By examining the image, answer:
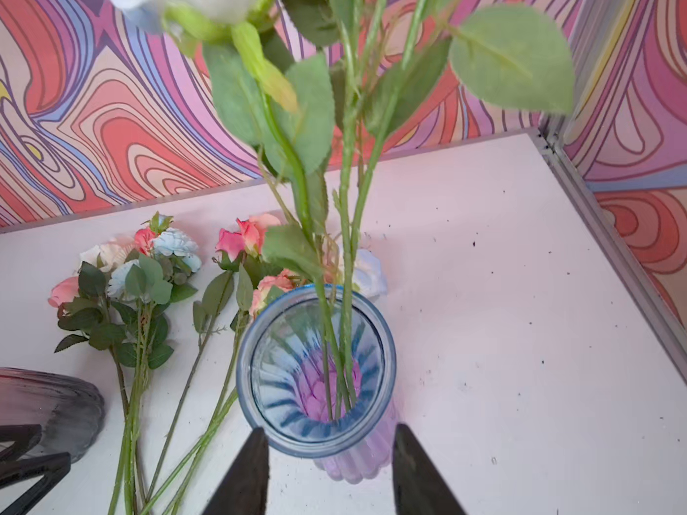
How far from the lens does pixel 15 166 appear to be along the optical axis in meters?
0.591

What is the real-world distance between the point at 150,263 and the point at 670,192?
2.214 feet

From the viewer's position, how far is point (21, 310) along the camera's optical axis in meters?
0.542

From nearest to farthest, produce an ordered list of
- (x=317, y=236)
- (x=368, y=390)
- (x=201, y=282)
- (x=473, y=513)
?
(x=317, y=236) < (x=368, y=390) < (x=473, y=513) < (x=201, y=282)

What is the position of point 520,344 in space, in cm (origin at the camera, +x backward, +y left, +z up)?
(-40.7, -21.0, -9.7)

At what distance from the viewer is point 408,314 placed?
445 millimetres

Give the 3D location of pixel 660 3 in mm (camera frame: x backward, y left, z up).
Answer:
(-407, -369, 278)

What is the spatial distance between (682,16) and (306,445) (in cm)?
55.9

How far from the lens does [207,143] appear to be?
0.596 meters

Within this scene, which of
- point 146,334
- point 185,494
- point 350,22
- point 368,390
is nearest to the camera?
point 350,22

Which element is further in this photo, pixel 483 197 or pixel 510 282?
pixel 483 197

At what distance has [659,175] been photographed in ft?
1.442

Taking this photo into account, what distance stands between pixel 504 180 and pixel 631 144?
15.6 cm

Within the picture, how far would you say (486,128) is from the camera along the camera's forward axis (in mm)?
620

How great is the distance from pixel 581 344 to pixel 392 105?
0.388m

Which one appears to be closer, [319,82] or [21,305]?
[319,82]

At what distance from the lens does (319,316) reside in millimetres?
230

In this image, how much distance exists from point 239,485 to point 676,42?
22.85 inches

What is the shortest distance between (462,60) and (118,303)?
1.693ft

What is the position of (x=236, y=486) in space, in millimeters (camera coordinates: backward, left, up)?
(-70, 23, -46)

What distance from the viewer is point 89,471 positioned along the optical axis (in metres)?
0.391

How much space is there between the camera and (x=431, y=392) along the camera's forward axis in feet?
1.283

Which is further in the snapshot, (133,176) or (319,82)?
(133,176)
